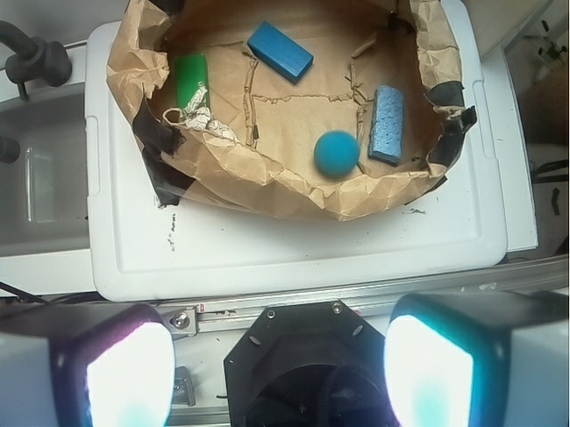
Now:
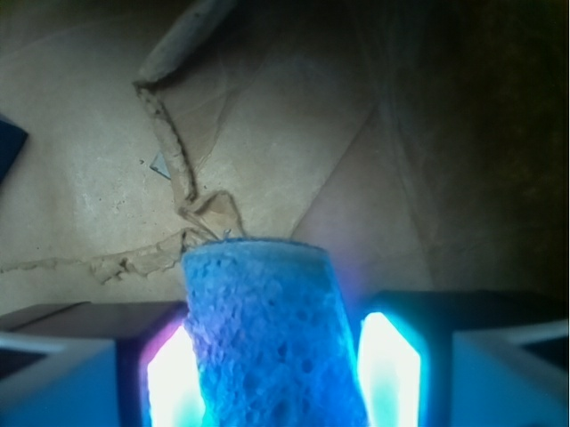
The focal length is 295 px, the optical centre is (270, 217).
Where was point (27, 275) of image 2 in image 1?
[311, 97]
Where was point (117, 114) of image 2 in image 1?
[337, 62]
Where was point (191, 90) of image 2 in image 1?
[357, 59]
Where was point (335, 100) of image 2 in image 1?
[391, 67]
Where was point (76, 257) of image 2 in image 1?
[325, 94]
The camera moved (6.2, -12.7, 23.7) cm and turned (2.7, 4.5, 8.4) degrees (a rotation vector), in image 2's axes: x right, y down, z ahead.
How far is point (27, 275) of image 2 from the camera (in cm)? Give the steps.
Same point in image 1: (311, 97)
Lens distortion: too large to triangulate
Estimated depth ≈ 6.9 cm
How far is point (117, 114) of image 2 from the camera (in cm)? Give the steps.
Same point in image 1: (337, 62)
Lens distortion: small
Corrected for the turn = (337, 62) rotated by (-2.7, -4.5, -8.4) degrees = (290, 75)
Disparity in x = 290 − 117 = 173 px
Pixels from centre = 290 − 270 = 20 px
Depth = (focal length × move right − pixels from centre × move ahead) / disparity = (295 × 6.2 − 20 × 23.7) / 173 = (1829 − 474) / 173 = 1355 / 173 = 7.8 cm
